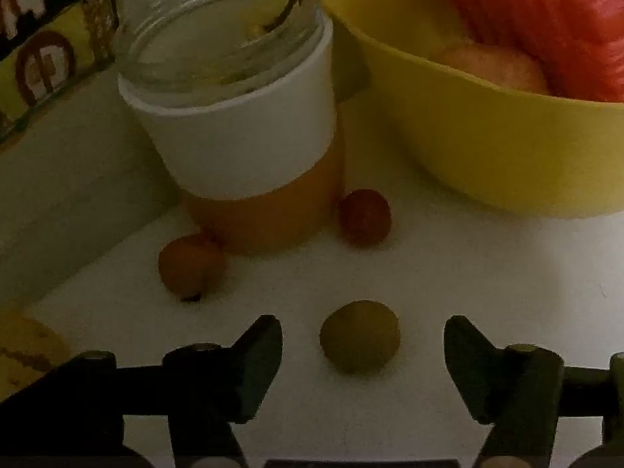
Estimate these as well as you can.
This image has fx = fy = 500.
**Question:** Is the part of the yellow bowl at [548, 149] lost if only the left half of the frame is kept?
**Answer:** Yes.

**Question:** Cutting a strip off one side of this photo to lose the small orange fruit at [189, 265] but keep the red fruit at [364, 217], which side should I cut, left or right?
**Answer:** Left.

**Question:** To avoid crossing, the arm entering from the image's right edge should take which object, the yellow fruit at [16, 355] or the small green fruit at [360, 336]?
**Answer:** The small green fruit.

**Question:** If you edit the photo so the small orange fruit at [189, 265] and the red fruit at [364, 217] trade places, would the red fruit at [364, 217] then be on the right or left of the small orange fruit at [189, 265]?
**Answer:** Left.

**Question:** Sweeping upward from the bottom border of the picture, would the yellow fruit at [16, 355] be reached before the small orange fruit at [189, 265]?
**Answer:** Yes.

